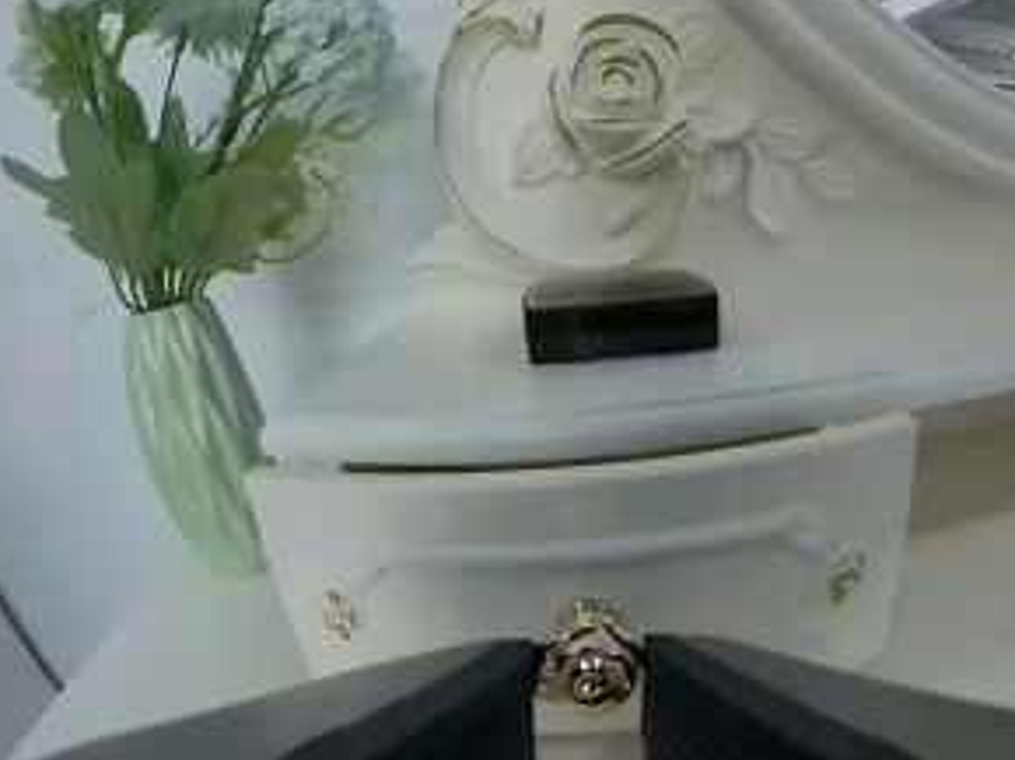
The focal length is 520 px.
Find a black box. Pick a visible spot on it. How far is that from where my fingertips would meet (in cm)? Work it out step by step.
Where the fingertips would meet: at (618, 617), depth: about 11.0 cm
Black box: at (621, 313), depth: about 16.2 cm
Forward = object depth - fingertip depth = 16.2 - 11.0 = 5.2 cm
Right of the fingertips: about 0.4 cm
Down from the fingertips: about -7.3 cm
Total distance = sqrt(forward^2 + right^2 + down^2) = sqrt(5.2^2 + 0.4^2 + (-7.3)^2) = 9.0 cm
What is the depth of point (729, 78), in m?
0.223
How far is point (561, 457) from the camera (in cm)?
13.2
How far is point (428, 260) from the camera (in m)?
0.247
